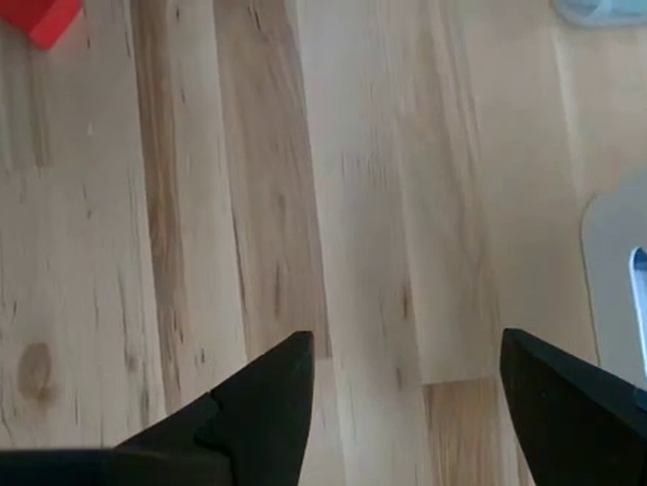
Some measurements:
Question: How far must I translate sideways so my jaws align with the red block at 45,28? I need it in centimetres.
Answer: 17.7 cm to the left

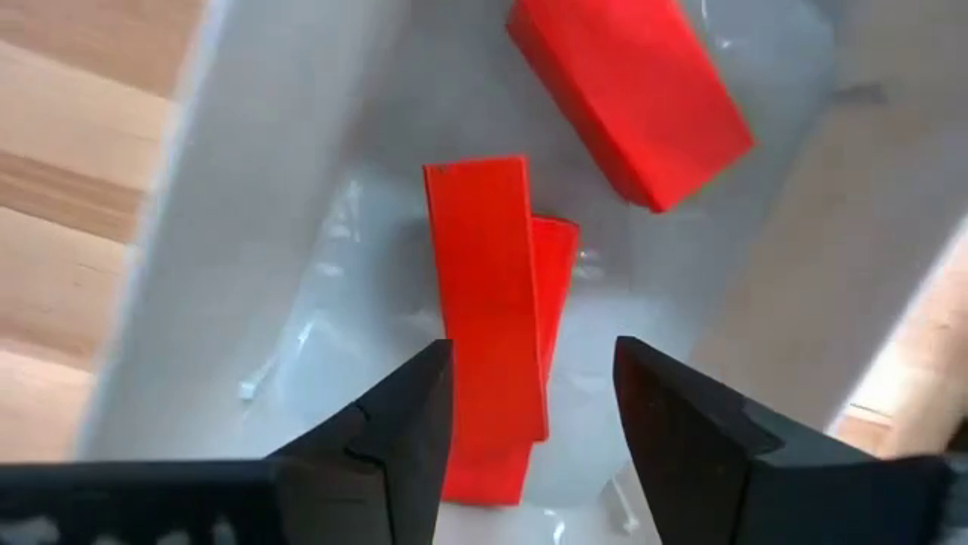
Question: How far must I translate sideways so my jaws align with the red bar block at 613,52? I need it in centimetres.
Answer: 1.7 cm to the right

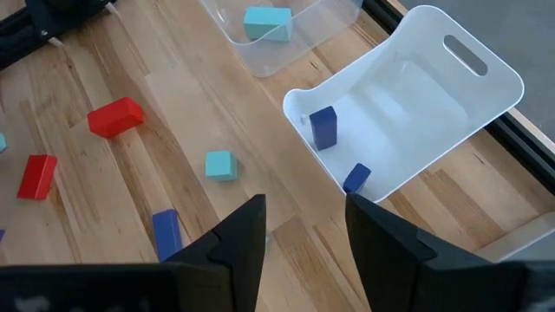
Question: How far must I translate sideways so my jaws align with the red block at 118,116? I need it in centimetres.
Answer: 23.0 cm to the left

